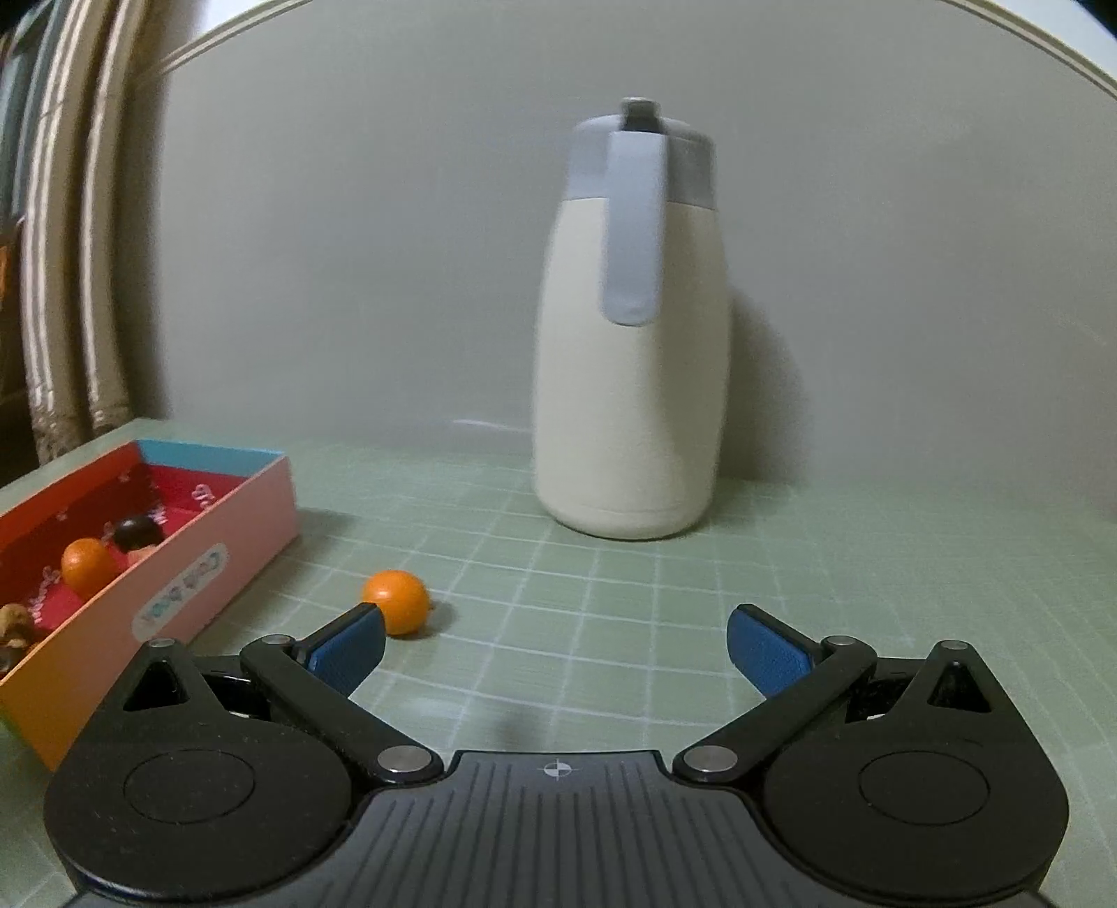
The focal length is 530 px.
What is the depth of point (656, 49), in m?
0.336
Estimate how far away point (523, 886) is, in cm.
3.8
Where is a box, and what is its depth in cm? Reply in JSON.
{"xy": [223, 506], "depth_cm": 23.9}
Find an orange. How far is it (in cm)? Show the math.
Pixel: (401, 597)
Edges: (378, 572), (419, 627)
Span in pixels = sqrt((419 - 378)**2 + (627 - 572)**2) = 69 px
Actual span ~ 3.3 cm
Depth = focal length * actual span / span in pixels = 530 * 3.3 / 69 = 25.3 cm
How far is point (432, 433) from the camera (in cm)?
51.9
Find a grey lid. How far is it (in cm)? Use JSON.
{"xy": [688, 149], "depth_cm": 25.5}
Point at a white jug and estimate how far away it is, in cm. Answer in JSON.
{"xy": [634, 301], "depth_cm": 23.4}
